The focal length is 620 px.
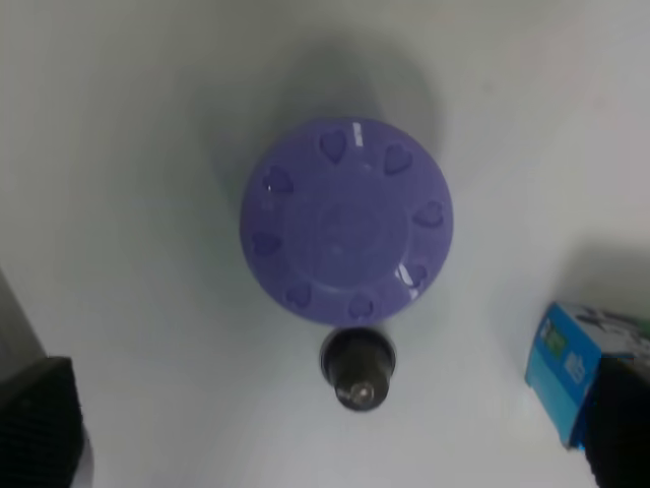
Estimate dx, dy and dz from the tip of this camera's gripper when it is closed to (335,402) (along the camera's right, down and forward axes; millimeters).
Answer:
(2, 44, 172)

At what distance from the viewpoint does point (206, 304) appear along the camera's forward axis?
0.915 feet

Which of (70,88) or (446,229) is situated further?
(70,88)

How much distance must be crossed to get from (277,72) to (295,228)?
3.02 inches

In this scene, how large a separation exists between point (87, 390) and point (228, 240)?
99mm

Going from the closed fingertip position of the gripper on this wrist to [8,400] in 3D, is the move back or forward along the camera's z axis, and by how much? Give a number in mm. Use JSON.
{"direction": "back", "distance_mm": 25}

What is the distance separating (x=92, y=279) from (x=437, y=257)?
15.5 cm

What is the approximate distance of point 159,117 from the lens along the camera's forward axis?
0.257 m

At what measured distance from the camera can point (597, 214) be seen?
26.9cm

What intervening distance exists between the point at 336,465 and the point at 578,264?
5.77 inches

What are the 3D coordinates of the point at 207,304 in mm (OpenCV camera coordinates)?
(-54, 27, 279)

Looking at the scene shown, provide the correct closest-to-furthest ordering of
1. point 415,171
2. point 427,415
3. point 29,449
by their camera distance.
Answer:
point 29,449
point 415,171
point 427,415

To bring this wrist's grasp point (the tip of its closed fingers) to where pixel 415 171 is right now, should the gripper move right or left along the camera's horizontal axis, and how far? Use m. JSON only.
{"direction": "right", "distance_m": 0.027}

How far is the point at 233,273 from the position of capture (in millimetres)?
275

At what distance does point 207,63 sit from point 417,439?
195 millimetres

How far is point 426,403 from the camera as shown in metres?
0.293

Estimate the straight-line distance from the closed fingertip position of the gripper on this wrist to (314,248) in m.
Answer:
0.097

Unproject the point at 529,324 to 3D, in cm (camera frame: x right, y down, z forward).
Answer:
(9.2, 3.6, 28.3)

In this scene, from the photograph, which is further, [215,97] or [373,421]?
[373,421]

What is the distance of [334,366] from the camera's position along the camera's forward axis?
0.899 feet

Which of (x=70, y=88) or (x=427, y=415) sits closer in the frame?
(x=70, y=88)

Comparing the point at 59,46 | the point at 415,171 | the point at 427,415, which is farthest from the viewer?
the point at 427,415

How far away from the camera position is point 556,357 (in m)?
0.265

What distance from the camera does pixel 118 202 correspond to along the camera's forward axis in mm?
267

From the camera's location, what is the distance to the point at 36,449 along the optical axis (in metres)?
0.101

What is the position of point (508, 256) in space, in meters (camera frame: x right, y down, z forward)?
(0.080, 0.005, 0.274)

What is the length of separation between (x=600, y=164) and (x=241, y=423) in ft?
0.652
